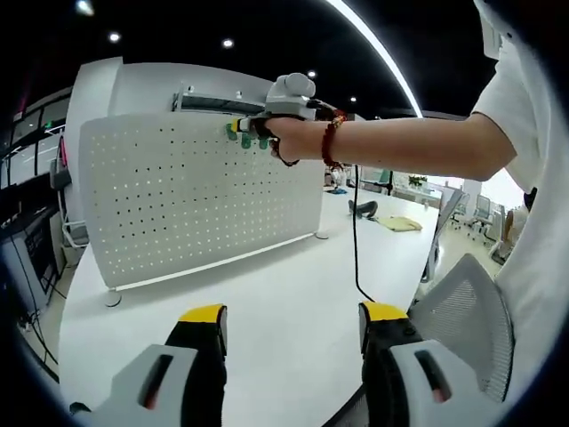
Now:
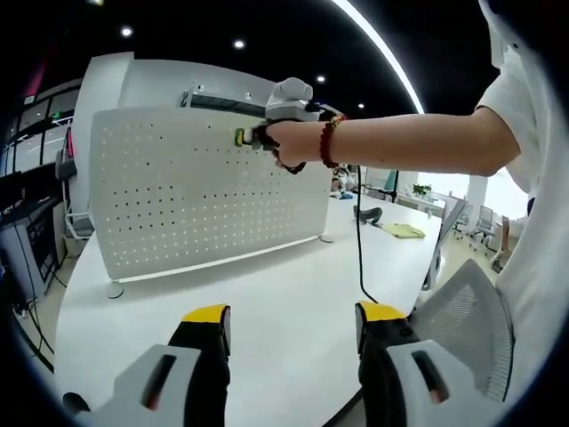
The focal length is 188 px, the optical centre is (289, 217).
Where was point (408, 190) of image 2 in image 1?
[404, 182]
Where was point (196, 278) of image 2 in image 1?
[192, 282]
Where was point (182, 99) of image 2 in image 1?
[173, 101]
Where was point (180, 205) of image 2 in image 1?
[171, 210]
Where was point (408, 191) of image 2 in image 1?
[404, 183]
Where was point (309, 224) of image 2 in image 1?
[304, 222]
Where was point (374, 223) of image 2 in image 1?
[370, 217]
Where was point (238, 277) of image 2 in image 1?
[234, 279]
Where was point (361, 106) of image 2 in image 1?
[353, 99]
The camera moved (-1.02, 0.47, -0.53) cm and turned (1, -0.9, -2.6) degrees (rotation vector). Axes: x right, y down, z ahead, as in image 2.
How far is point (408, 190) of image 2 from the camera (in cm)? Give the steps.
In image 1: (404, 182)
Lens distortion: too large to triangulate
Depth ≈ 345.1 cm
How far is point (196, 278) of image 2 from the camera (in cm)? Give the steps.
In image 1: (192, 282)
Lens distortion: too large to triangulate
Depth ≈ 38.2 cm
